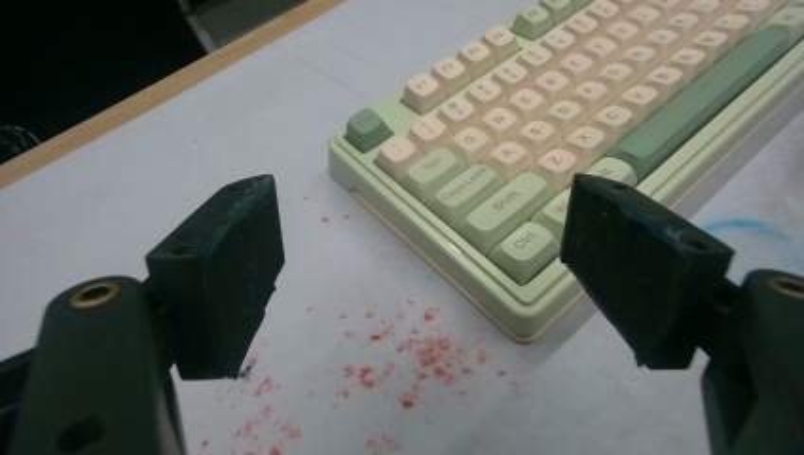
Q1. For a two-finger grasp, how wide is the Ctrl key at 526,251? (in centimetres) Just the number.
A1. 2.2

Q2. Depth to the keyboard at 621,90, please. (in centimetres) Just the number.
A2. 19.9

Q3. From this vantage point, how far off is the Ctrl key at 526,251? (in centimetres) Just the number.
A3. 15.1

